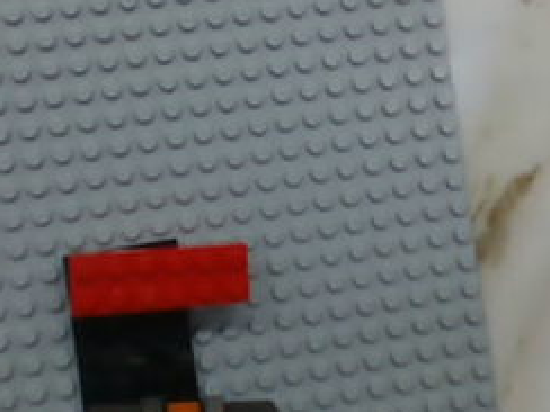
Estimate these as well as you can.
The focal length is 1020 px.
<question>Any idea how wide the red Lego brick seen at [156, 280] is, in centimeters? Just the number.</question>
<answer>1.6</answer>
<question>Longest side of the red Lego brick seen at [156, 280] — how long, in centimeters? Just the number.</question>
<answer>4.8</answer>
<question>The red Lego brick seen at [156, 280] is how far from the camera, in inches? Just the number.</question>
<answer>10.7</answer>
